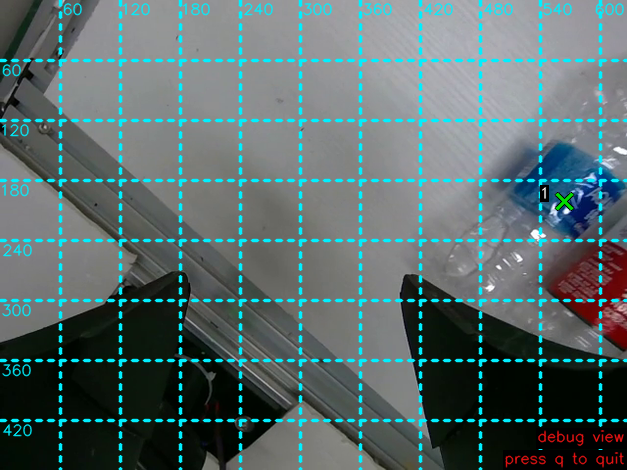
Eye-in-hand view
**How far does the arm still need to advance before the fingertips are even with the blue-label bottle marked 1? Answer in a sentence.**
The forward offset of the blue-label bottle marked 1 from the gripper's fingertips along the gripper's axis is 8.9 centimetres.

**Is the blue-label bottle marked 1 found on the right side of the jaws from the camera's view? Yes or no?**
Yes

